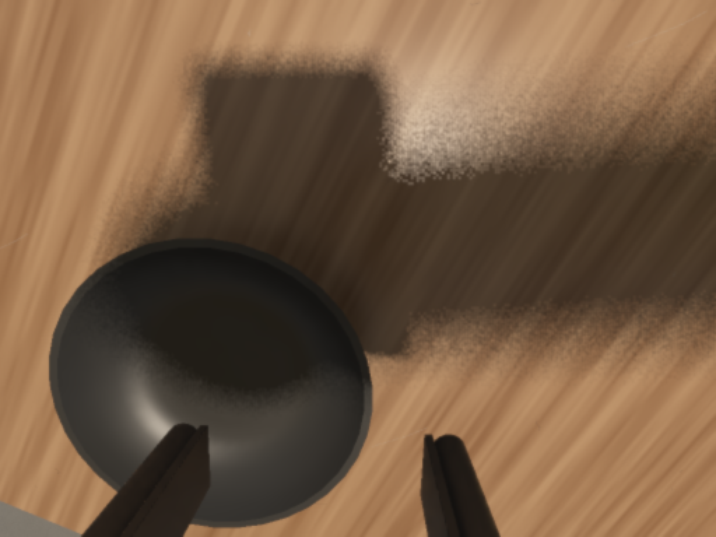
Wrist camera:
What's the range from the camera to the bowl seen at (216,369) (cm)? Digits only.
15.8
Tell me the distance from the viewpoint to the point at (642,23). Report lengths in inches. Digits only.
5.0
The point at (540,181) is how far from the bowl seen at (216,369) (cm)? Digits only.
14.2
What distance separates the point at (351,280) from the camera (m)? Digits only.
0.152
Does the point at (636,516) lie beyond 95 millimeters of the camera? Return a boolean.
true
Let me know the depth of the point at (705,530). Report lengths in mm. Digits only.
178
